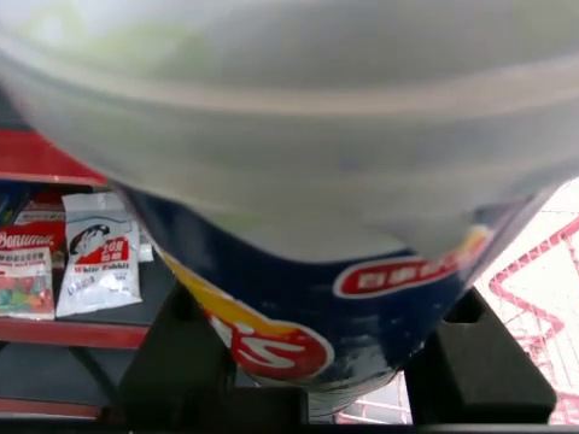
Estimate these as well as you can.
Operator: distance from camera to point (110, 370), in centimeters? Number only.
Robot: 101.4
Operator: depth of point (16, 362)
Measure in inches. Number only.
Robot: 39.9
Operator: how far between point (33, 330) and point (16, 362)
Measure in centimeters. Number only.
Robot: 47.8
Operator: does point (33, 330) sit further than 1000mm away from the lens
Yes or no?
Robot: no
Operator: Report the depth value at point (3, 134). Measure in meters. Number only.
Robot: 0.314
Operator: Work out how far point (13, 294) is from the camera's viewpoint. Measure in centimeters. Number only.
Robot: 65.9
